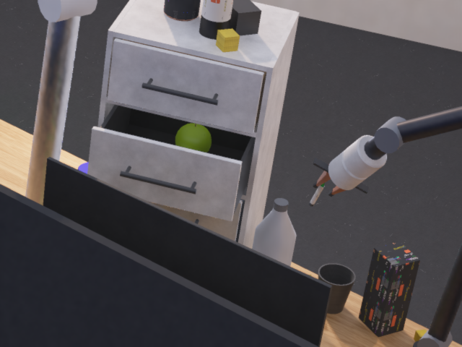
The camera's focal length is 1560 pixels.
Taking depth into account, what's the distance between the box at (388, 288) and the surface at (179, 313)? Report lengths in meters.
around 0.79 m
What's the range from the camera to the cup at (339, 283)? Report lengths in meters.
around 3.52 m
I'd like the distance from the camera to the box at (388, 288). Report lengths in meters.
around 3.37 m
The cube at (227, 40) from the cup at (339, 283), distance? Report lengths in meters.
around 0.69 m
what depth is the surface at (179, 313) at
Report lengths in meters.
around 2.71 m
